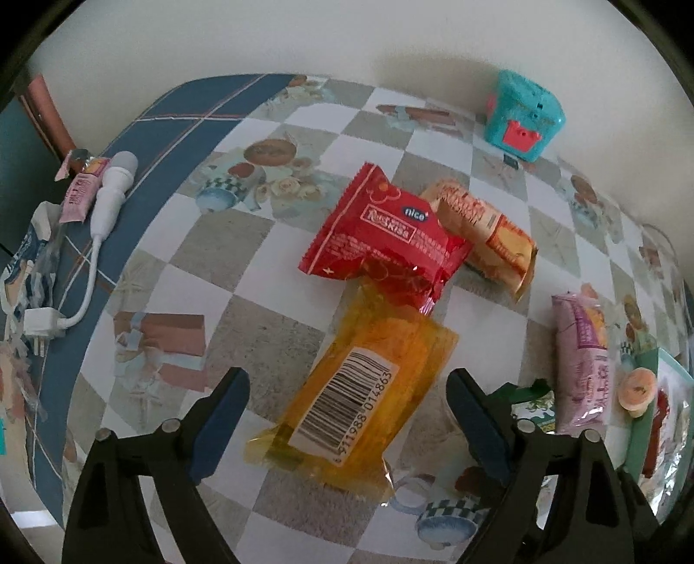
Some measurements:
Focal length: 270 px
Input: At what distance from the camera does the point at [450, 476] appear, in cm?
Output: It's roughly 12.3 cm from the lens.
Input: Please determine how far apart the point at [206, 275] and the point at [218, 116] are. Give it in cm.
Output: It comes to 22.8 cm.
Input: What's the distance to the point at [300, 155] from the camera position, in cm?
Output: The camera is 21.0 cm from the point at [300, 155].
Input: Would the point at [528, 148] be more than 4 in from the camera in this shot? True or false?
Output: True
